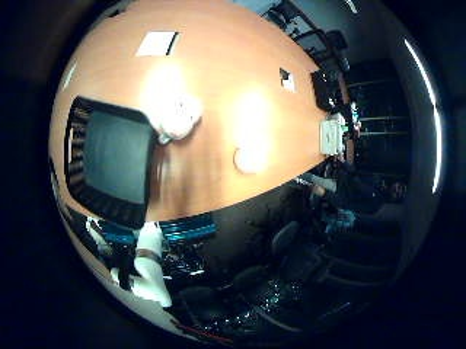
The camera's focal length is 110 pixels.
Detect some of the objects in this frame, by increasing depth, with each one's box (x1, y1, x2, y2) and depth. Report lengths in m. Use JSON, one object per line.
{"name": "white round object", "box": [159, 95, 202, 140], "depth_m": 0.259}
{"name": "white round object", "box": [234, 147, 266, 174], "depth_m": 0.370}
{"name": "small white card", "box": [283, 74, 296, 92], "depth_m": 0.677}

